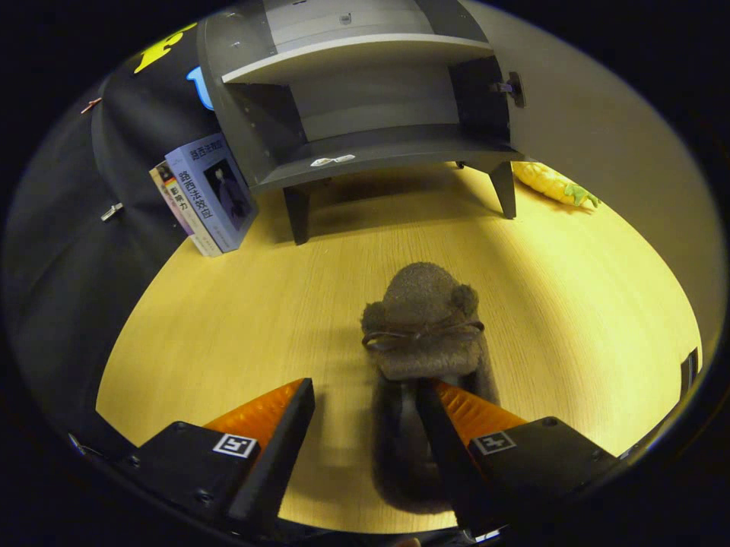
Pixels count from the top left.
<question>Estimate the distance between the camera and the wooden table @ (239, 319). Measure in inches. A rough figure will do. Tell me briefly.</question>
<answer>Roughly 10 inches from the viewpoint.</answer>
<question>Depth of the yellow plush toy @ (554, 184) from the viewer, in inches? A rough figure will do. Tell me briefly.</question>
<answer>12 inches or so.</answer>
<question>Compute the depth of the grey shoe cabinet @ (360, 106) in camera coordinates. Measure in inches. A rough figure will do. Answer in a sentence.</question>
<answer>Its depth is about 16 inches.</answer>
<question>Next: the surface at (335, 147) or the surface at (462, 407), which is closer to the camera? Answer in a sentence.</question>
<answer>The nearer one is the surface at (462, 407).</answer>
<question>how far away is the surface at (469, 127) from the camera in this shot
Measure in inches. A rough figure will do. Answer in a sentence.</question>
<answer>The depth is 14 inches.</answer>
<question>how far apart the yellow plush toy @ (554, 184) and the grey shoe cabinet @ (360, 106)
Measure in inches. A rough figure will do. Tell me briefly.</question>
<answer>Best guess: 16 inches.</answer>
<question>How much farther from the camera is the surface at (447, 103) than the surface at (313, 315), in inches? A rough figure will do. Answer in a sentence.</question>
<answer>The surface at (447, 103) is farther by 6 inches.</answer>
